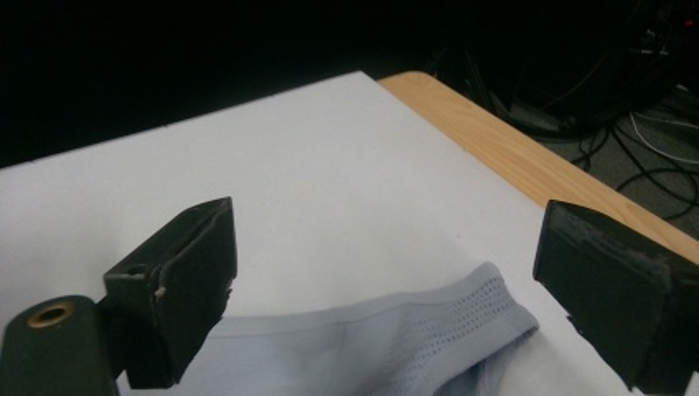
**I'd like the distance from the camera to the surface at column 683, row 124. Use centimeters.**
149.2 centimeters

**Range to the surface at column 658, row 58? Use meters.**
1.423 meters

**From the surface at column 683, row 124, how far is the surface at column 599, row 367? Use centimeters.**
184.2 centimeters

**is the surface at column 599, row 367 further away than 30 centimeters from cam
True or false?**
false

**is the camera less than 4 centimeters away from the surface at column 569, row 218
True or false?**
false

